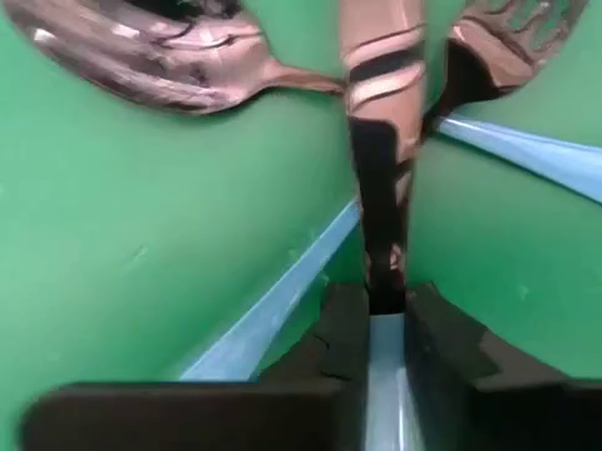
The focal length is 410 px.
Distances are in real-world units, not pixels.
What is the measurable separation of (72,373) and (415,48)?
0.10 m

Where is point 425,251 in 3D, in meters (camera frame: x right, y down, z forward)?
(0.028, 0.006, 0.090)

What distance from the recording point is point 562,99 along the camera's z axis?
0.08 meters

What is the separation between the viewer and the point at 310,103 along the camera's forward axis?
0.288 feet

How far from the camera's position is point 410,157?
0.08m

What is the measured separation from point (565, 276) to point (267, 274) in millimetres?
68

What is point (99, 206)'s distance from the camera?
93 mm

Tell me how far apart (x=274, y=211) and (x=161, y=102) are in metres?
0.03

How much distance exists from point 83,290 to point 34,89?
4.4 centimetres

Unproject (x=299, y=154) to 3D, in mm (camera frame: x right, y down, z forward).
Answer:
(0, -15, 89)

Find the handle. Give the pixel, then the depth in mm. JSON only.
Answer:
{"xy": [386, 357], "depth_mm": 90}

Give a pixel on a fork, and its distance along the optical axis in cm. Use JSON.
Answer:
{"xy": [509, 45], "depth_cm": 7.9}

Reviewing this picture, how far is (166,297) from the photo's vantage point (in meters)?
0.09

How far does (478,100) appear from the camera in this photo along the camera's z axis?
8.3cm

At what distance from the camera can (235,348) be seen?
9.2 cm

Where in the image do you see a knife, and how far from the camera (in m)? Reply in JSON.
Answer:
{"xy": [380, 113], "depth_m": 0.079}

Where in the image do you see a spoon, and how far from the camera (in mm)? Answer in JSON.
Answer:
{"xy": [153, 57], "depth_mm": 82}

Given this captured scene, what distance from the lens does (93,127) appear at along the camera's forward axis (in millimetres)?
91
